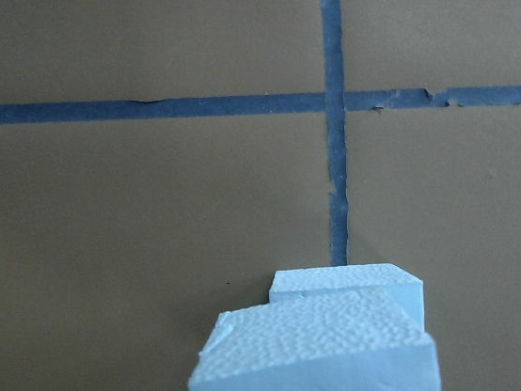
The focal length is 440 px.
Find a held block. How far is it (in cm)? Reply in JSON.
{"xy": [321, 376], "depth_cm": 10.7}
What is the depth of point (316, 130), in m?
0.226
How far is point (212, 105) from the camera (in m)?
0.225
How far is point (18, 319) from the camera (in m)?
0.226
